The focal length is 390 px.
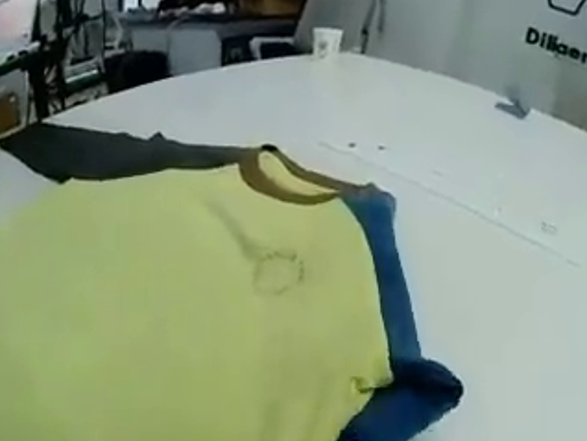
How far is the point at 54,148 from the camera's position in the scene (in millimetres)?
439

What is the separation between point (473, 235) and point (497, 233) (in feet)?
0.090

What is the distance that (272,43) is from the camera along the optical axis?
2.200 metres

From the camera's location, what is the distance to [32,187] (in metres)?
0.363

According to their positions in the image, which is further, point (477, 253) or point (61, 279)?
point (477, 253)

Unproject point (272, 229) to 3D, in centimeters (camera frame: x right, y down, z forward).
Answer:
(-1.6, 0.7, 28.6)

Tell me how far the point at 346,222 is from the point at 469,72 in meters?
2.547

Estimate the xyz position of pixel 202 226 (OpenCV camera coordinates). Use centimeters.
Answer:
(-7.0, 0.3, 29.2)

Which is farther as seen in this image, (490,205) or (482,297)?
(490,205)

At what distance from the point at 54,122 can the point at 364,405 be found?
63.5 cm

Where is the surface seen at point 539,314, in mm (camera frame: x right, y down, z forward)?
(168, 62, 224)

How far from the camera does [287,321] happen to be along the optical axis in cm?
21.4

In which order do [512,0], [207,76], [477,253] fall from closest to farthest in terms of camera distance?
[477,253], [207,76], [512,0]

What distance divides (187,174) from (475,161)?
1.078ft

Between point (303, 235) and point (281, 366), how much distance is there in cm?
11.2

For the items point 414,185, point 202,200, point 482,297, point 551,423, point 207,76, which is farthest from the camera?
point 207,76

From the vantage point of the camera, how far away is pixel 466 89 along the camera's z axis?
2.642 ft

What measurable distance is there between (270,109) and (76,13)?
3.394 m

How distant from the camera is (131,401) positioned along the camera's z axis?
0.169m

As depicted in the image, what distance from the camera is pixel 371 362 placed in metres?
0.188

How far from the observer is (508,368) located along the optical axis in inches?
7.38

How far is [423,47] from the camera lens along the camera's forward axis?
7.373ft

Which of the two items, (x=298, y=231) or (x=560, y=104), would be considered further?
(x=560, y=104)
